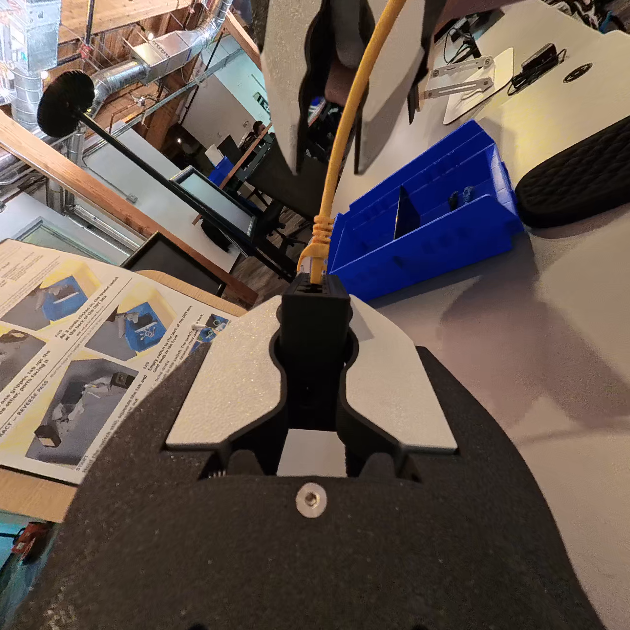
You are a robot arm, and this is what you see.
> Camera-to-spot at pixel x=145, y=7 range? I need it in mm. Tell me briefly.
The spot at pixel x=145, y=7 sits 3560 millimetres from the camera.
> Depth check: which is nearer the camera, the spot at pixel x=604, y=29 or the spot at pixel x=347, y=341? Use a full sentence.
Between the spot at pixel x=604, y=29 and the spot at pixel x=347, y=341, the one more in the foreground is the spot at pixel x=347, y=341.
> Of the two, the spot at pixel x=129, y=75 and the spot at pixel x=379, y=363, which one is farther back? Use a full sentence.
Comparing how far the spot at pixel x=129, y=75 and the spot at pixel x=379, y=363 are from the camera, the farther is the spot at pixel x=129, y=75.
